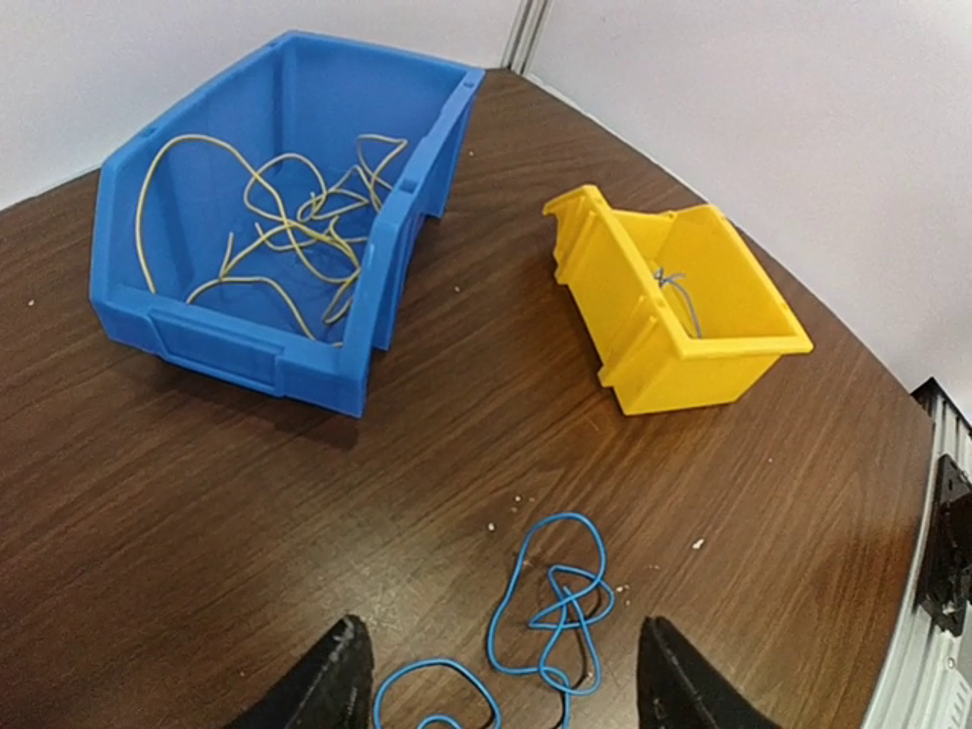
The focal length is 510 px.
**Question:** fingertips to the blue bin at [312, 91], full move in tool frame pls
**Answer:** left 0.144 m, up 0.149 m, forward 0.318 m

**Question:** Along the gripper's pointing direction, how far is the fingertip plane from the yellow bin at [659, 368]?
**Answer:** 0.186 m

**Question:** The yellow bin at [659, 368] sideways from the fingers: how far?
**Answer:** right 0.085 m

